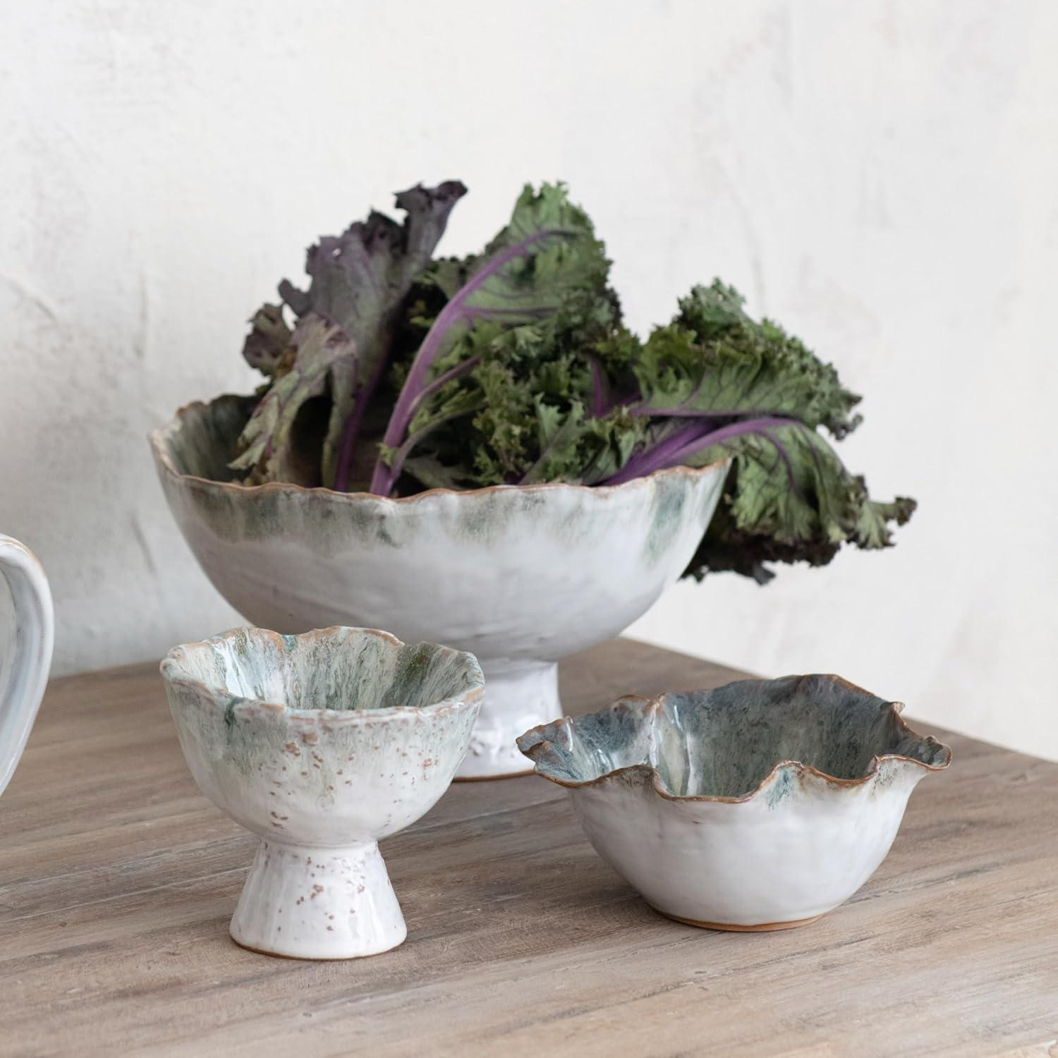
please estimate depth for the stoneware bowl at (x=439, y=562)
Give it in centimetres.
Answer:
Approximately 94.1cm.
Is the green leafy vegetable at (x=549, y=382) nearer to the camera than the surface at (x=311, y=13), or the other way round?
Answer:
It's the green leafy vegetable at (x=549, y=382).
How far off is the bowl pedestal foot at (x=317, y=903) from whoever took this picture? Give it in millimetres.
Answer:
Depth: 829mm.
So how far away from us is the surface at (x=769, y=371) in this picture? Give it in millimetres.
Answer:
Estimated at 1021mm.
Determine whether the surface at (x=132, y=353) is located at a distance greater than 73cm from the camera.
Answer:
yes
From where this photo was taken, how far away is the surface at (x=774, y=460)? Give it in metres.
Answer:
The camera is 1.037m from the surface at (x=774, y=460).
